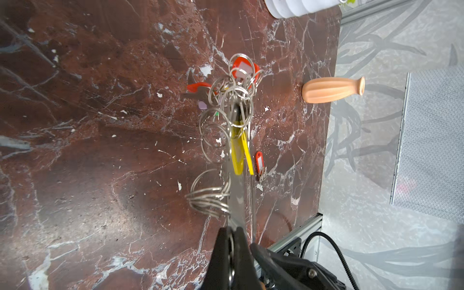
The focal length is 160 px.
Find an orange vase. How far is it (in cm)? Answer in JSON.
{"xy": [324, 90], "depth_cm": 39.6}
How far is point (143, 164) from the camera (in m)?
0.190
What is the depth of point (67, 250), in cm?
15.3
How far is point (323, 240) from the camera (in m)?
0.665
